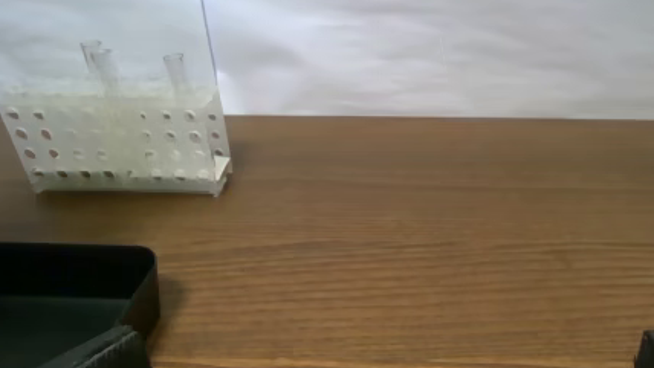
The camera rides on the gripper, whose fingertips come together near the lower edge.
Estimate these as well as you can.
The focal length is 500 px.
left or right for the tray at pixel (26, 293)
left
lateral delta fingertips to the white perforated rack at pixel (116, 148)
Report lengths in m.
left 0.268 m
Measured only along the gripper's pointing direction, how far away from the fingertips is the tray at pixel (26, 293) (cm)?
about 16.6 cm
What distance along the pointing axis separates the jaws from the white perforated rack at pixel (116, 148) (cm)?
about 31.7 cm
